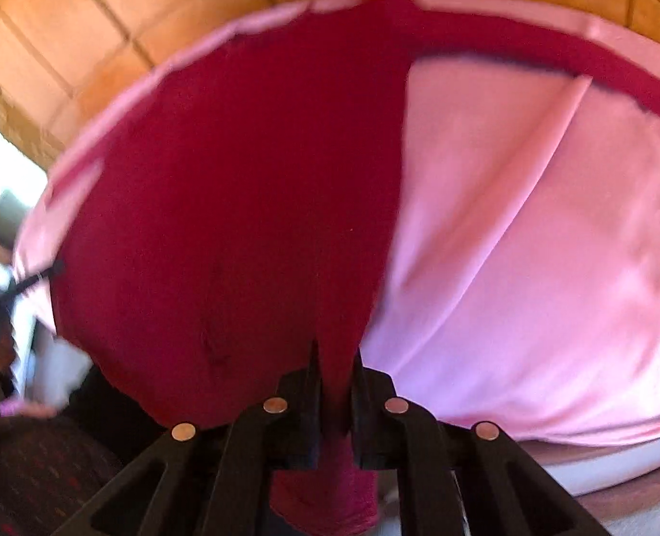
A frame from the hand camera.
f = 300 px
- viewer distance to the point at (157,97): 12 inches
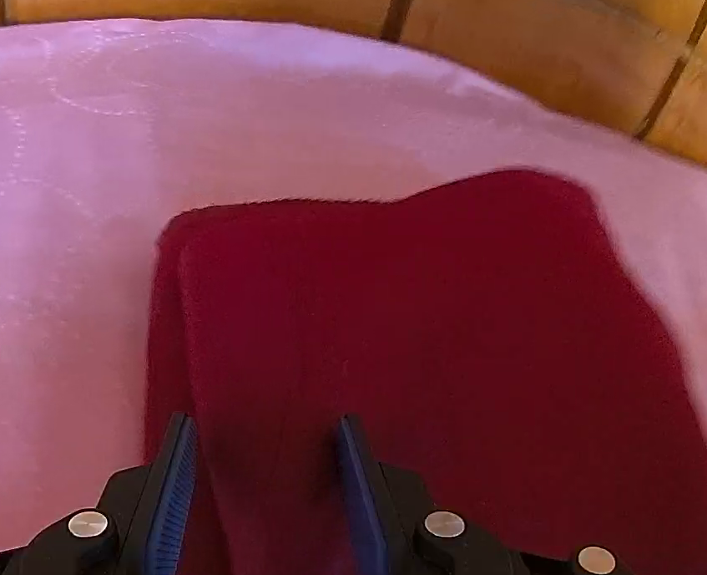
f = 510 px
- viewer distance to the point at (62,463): 6 inches
